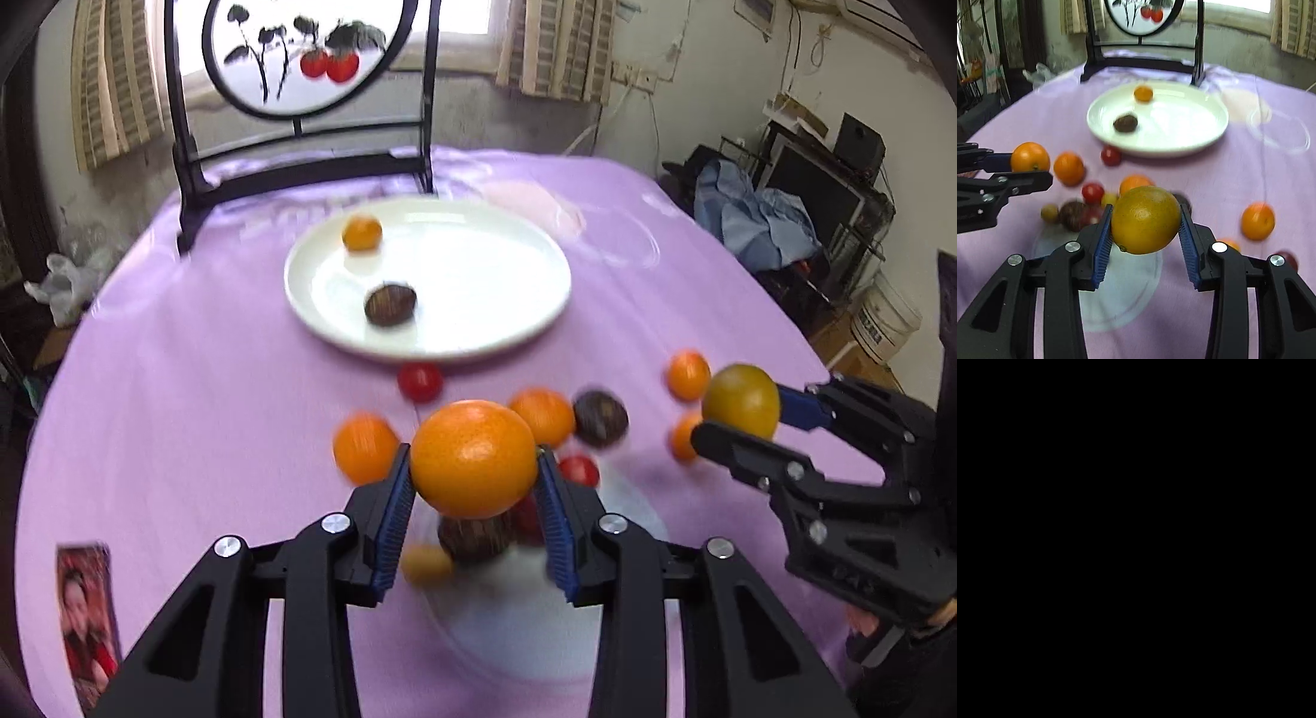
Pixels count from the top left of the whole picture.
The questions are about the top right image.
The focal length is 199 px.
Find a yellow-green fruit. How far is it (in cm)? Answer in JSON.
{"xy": [1146, 218], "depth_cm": 9.6}
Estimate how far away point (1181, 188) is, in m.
0.262
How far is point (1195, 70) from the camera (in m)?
0.452
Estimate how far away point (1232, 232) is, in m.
0.208
